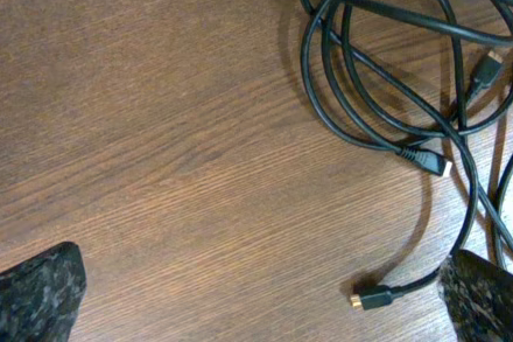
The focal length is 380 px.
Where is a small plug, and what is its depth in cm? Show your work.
Pixel: (485, 74)
Endpoints: (466, 98), (498, 55)
Size in the image = √((498 − 466)² + (98 − 55)²) = 54 px
True size ≈ 4.2 cm
Depth = focal length × true size / size in the image = 380 × 4.2 / 54 = 29.6 cm
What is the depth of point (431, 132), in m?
0.270
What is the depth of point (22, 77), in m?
0.250
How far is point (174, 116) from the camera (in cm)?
25.9
